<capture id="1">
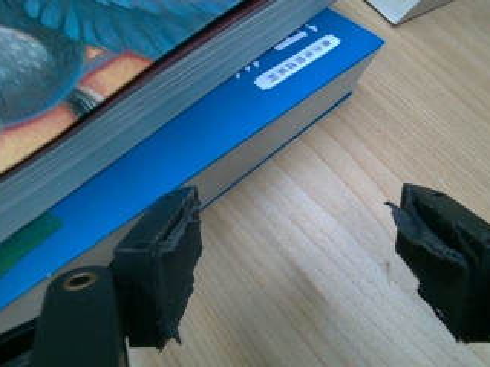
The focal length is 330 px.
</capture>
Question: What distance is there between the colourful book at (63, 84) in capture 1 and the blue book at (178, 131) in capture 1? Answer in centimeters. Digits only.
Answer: 3.5

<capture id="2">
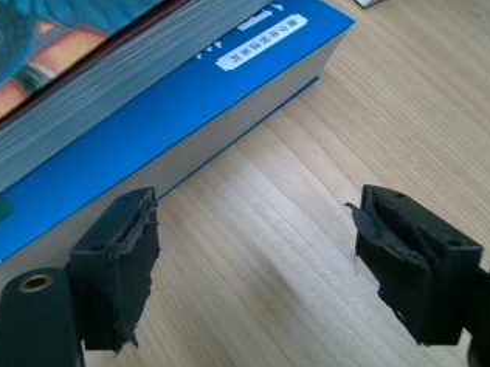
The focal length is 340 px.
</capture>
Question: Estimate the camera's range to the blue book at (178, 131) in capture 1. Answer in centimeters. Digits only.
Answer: 11.4

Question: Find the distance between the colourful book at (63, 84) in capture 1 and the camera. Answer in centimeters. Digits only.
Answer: 9.4

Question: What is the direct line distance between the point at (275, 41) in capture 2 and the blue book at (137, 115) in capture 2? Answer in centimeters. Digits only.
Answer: 6.2

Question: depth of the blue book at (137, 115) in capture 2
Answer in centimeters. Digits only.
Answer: 10.6

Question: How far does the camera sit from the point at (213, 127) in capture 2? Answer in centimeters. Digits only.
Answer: 11.7

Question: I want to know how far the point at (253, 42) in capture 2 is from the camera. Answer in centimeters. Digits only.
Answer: 12.9

